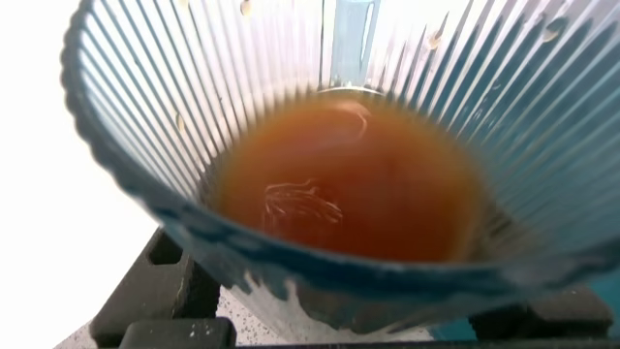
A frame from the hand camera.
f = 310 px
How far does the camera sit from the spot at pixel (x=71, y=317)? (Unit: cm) 35.9cm
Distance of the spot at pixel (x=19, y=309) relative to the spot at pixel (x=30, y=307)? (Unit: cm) 0.8cm
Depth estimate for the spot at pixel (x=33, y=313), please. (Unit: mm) 331mm
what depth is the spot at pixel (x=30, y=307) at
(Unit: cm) 32.6cm
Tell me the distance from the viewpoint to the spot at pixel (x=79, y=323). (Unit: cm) 36.9cm
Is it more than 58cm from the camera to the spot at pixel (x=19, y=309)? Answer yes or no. No
